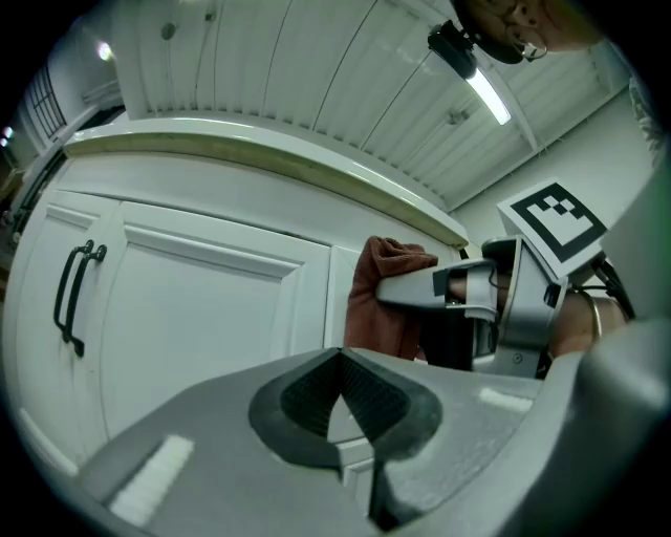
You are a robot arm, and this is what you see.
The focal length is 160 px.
- depth from camera for the spot at pixel 366,281
Tell me briefly.
- 6.1 inches, roughly.
- Point to the cloth, then give the depth in inches. Don't guess: give "N/A" if it isn't shown.
- 365,317, 5.9 inches
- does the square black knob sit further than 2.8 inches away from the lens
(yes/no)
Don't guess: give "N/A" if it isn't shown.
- N/A
